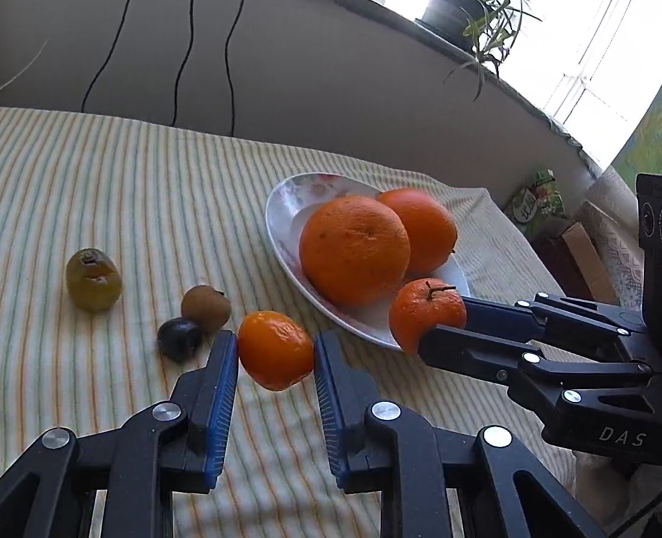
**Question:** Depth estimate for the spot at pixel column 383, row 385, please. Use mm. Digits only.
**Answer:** 229

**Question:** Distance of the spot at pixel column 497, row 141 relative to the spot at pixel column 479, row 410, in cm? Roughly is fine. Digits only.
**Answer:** 69

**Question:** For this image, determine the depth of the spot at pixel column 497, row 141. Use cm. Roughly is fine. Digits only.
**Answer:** 75

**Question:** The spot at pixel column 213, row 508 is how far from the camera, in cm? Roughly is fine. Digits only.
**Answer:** 13

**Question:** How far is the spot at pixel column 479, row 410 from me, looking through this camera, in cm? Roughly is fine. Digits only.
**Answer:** 25

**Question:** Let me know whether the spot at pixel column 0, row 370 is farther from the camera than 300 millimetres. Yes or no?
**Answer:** no

